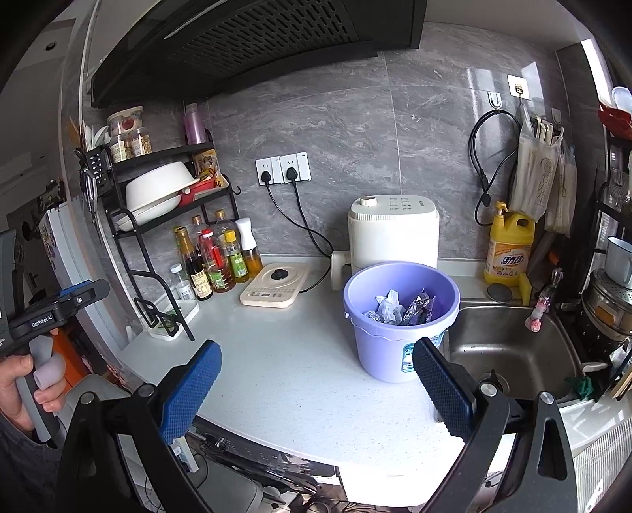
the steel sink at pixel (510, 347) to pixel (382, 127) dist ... 0.728m
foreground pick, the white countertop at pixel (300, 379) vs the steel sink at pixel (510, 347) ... the white countertop
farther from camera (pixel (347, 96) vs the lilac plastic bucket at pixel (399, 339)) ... pixel (347, 96)
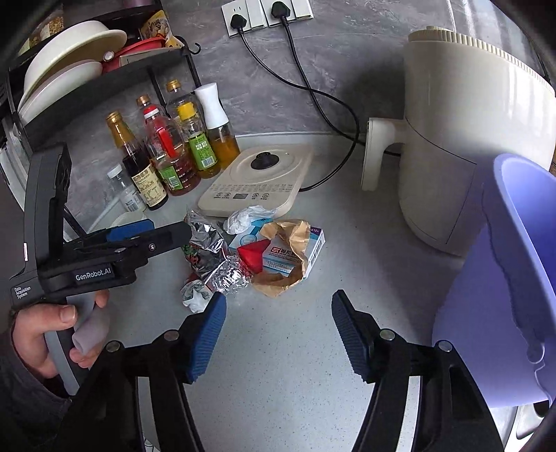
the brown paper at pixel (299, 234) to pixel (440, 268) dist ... 0.185m
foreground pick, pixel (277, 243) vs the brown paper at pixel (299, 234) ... the brown paper at pixel (299, 234)
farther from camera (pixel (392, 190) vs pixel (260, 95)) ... pixel (260, 95)
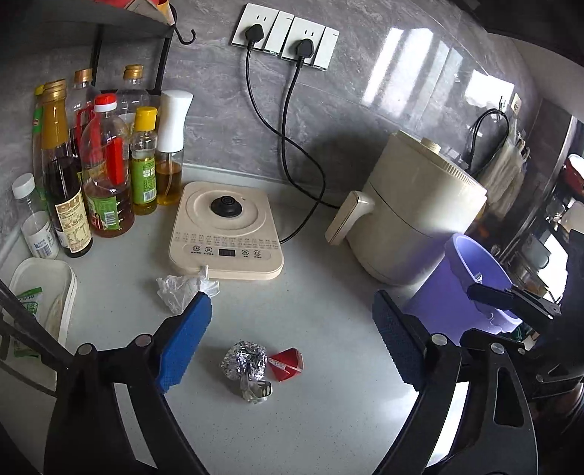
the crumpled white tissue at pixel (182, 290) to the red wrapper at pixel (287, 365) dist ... 0.153m
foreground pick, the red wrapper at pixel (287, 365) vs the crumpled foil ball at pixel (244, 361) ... the crumpled foil ball
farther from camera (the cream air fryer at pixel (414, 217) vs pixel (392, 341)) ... the cream air fryer at pixel (414, 217)
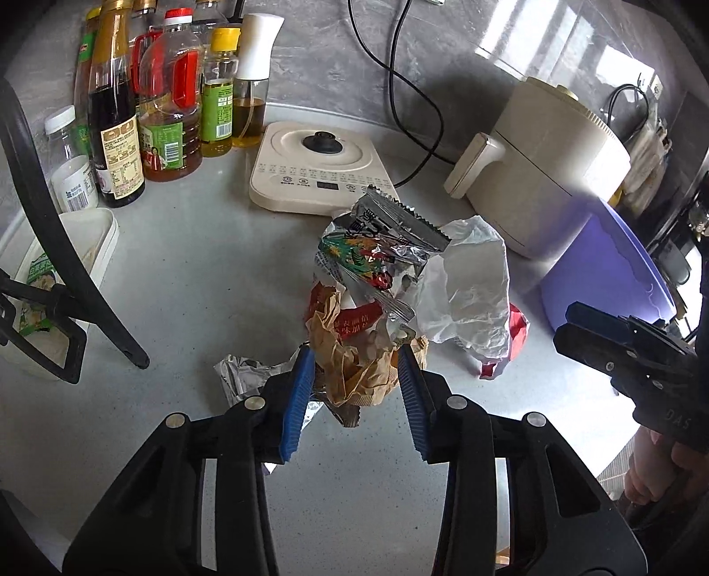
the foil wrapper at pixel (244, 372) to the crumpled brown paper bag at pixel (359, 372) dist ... 0.074m
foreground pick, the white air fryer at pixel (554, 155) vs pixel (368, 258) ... pixel (368, 258)
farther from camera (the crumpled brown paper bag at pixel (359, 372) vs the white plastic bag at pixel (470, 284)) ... the white plastic bag
